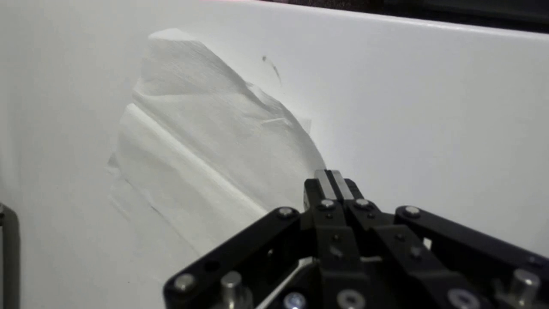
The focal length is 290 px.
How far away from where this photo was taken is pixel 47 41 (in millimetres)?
313

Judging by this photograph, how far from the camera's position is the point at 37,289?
39.0 centimetres

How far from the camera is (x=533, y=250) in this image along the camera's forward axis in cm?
16.6

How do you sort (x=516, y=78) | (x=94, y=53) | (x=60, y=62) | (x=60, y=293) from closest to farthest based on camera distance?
(x=516, y=78) → (x=94, y=53) → (x=60, y=62) → (x=60, y=293)

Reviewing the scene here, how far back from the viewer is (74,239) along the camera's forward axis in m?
0.341

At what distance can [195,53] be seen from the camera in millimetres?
237

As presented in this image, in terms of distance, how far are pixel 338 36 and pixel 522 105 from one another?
11.0cm

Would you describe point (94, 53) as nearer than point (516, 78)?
No

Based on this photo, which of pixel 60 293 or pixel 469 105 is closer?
pixel 469 105

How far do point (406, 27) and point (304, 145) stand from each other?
97 millimetres

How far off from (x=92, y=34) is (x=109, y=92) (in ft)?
0.190

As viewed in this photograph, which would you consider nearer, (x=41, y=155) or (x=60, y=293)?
(x=41, y=155)

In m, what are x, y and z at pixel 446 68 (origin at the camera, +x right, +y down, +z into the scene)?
(0.103, -0.050, 0.171)

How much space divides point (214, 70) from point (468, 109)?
0.176 m

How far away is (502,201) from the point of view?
16.8 centimetres

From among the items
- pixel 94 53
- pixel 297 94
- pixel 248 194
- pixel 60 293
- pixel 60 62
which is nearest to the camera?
pixel 297 94

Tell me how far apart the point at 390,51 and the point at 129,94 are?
0.739 ft

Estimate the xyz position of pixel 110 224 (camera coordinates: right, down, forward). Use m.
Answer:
(-0.169, 0.074, 0.311)

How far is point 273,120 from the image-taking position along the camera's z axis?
22.0 cm

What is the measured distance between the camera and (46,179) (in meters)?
0.347

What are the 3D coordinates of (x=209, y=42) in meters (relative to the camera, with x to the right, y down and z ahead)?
(-0.048, -0.088, 0.232)

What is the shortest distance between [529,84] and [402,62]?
64 millimetres

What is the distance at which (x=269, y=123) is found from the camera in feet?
0.731
